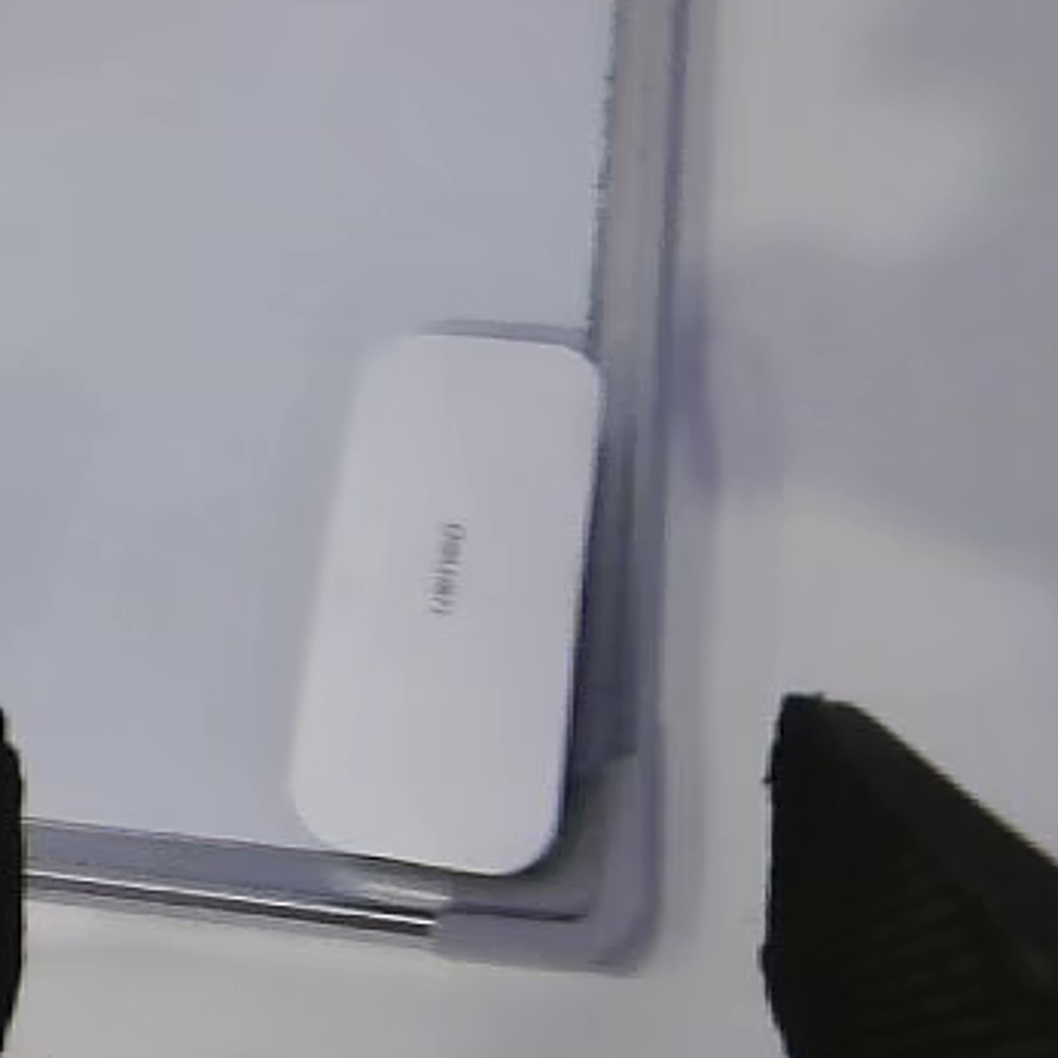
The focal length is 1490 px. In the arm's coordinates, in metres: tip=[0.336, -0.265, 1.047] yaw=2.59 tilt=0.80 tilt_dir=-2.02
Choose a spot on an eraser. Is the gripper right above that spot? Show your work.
Eraser: pixel (449, 596)
Where the gripper would land: (469, 965)
Error right in the picture ≈ -0.001 m
Error up in the picture ≈ 0.077 m
Picture right, in the arm's axes = (cos(yaw), sin(yaw)) = (cos(2.59), sin(2.59)) = (-0.852, 0.524)
Picture up, in the arm's axes = (-sin(yaw), cos(yaw)) = (-0.524, -0.852)
Move = error right * picture right + error up * picture up = -0.001 * (-0.852, 0.524) + 0.077 * (-0.524, -0.852) = (-0.039, -0.066) m
Goal = tip + move = (0.336, -0.265) + (-0.039, -0.066) = (0.297, -0.331) m
Length of the move = sqrt((-0.039)^2 + (-0.066)^2) = 0.077 m
Lined up (within 0.02 m)? 0.077 >= 0.02, so no
